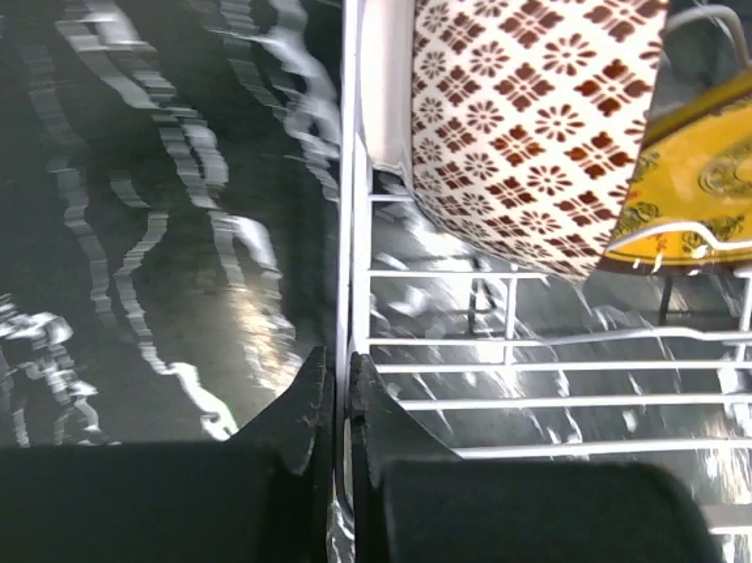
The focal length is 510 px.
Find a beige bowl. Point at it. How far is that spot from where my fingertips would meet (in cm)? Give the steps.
Where the fingertips would meet: at (347, 364), depth ≈ 14.9 cm
Beige bowl: at (535, 111), depth ≈ 8.6 cm
Forward = object depth − fingertip depth = 8.6 − 14.9 = -6.3 cm
Right of the fingertips ≈ 3.3 cm
Down from the fingertips ≈ -5.1 cm
Distance = √(forward² + right² + down²) = √((-6.3)² + 3.3² + (-5.1)²) = 8.8 cm
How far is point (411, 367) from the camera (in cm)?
24.6
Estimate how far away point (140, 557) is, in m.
0.03
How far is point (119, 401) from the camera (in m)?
0.24
